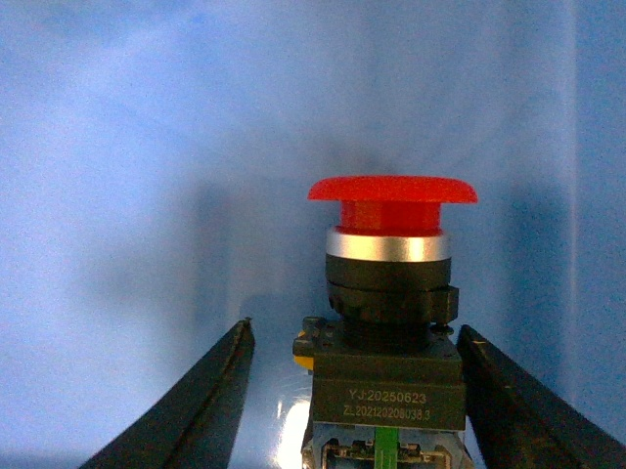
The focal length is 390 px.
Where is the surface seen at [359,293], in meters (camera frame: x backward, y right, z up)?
(-0.082, 0.010, -0.011)

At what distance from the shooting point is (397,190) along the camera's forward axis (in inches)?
2.93

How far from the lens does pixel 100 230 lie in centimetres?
12.2

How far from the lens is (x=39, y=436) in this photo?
124 mm

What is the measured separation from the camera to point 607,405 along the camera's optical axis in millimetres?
109

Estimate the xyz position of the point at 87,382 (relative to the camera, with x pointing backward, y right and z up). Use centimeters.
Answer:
(-12.2, -7.1, -4.5)

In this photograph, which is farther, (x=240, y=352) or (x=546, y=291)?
(x=546, y=291)

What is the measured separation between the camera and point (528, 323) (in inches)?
4.37

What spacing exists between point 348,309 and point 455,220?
0.161 ft

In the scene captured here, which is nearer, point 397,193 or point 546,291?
point 397,193

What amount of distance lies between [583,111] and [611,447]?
8.9cm

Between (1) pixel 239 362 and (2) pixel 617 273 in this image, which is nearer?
(1) pixel 239 362

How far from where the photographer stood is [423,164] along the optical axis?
11.4cm

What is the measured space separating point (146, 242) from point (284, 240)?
0.04 metres

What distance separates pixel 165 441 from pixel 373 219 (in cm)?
5.5

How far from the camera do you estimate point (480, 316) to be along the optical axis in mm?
112

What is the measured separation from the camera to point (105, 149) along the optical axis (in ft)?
0.40
